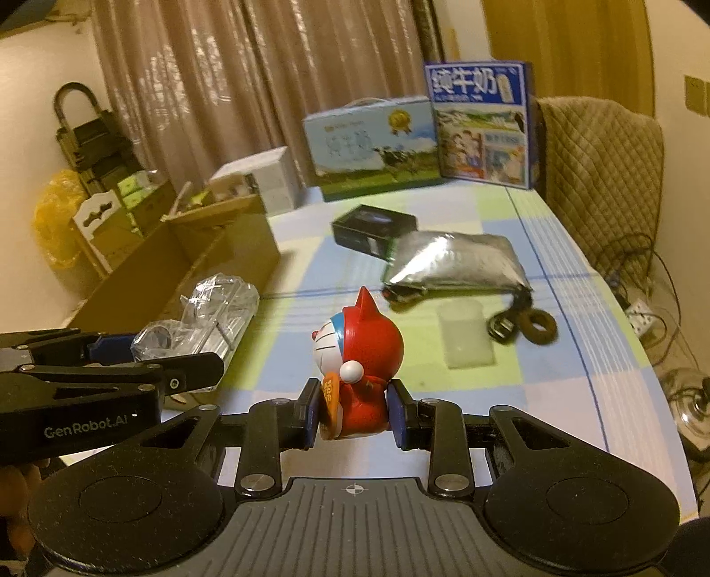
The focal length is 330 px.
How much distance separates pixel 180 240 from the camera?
0.593m

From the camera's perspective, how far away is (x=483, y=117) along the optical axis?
575 millimetres

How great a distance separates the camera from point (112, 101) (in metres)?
1.395

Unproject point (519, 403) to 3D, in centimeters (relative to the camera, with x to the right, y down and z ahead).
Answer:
(16.2, 9.3, 28.5)

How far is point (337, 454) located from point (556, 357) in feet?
0.829

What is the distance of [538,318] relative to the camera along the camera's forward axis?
0.346 meters

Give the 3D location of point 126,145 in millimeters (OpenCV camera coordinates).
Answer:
(-1453, -1040, 1579)

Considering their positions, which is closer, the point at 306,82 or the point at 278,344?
the point at 278,344

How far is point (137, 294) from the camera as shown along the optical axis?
0.484 m

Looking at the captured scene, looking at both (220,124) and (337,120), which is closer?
(337,120)

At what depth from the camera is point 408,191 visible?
711mm

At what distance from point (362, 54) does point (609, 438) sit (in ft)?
5.401

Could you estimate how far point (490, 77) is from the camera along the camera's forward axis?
19.78 inches

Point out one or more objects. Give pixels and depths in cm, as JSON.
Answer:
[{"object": "milk cartons", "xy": [372, 147], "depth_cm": 65.8}]

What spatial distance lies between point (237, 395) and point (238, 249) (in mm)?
208

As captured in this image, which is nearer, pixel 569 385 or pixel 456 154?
pixel 569 385

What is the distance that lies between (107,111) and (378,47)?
5.622ft

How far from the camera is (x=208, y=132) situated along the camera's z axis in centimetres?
154.0
